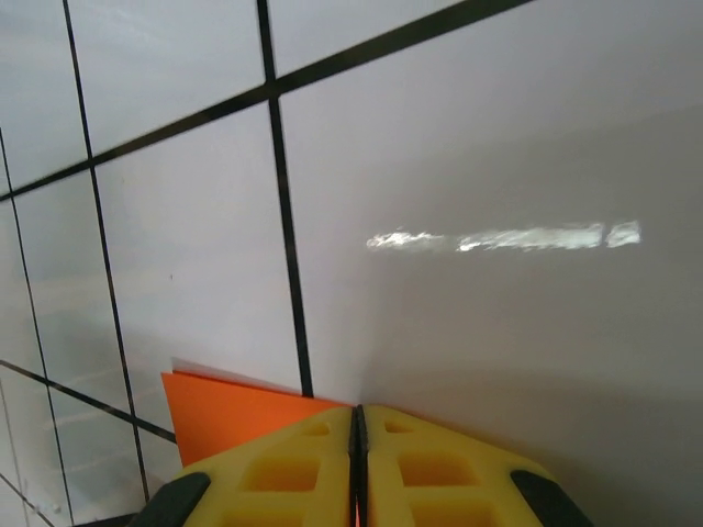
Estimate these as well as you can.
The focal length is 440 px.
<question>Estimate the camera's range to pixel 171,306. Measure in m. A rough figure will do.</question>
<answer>Depth: 0.14 m.</answer>
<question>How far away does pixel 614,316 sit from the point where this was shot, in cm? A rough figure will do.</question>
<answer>Pixel 614,316 sits about 6 cm away.</answer>
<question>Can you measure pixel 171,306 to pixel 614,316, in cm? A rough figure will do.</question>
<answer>That's roughly 12 cm.</answer>
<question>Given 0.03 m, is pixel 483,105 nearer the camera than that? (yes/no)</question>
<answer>no</answer>
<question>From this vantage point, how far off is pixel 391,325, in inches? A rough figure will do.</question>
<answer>Around 3 in.</answer>
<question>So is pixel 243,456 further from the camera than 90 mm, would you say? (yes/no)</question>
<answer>no</answer>
